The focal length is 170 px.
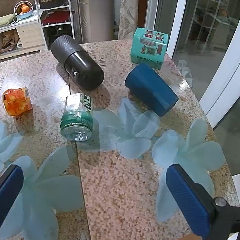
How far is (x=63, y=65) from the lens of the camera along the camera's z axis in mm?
404

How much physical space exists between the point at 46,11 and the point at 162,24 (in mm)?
1241

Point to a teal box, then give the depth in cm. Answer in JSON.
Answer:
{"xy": [148, 44], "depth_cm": 41.6}

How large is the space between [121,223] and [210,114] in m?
0.76

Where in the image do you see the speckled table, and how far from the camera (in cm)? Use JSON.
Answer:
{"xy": [116, 194], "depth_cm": 29.6}

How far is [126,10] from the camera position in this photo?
1309 mm

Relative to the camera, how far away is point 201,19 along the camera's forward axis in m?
1.58

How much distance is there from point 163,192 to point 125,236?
10.9 cm

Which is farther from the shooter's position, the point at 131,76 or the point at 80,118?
the point at 131,76

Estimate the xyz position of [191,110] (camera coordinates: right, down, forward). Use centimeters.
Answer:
(18.8, -2.3, 41.7)

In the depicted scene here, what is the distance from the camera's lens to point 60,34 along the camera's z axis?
5.134 feet

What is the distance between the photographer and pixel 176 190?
4.03 inches

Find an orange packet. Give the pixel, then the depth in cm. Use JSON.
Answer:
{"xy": [17, 100], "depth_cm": 32.3}

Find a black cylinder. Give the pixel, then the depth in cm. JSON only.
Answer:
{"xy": [77, 65], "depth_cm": 37.9}

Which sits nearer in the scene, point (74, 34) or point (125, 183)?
point (125, 183)

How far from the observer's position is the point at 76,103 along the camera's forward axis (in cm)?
32.1

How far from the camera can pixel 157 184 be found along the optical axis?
312mm

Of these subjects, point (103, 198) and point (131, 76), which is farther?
point (131, 76)

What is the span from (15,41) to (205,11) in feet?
7.42

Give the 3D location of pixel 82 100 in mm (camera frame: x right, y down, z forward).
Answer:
(-74, -39, 330)

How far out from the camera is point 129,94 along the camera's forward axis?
42.6 centimetres
